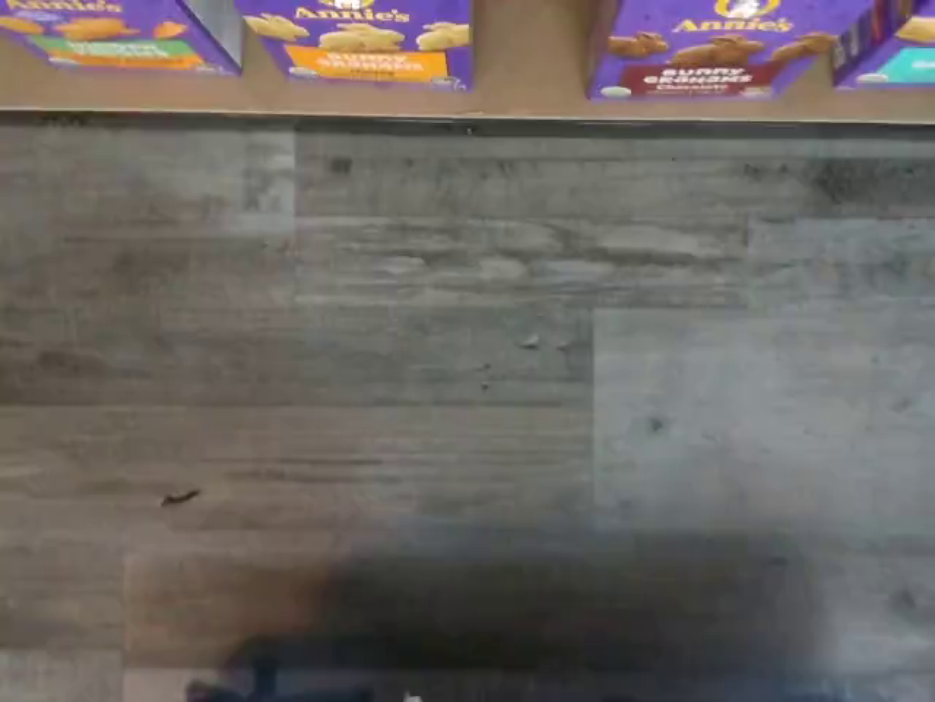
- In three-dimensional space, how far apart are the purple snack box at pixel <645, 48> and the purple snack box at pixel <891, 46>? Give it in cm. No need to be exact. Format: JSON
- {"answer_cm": 17}
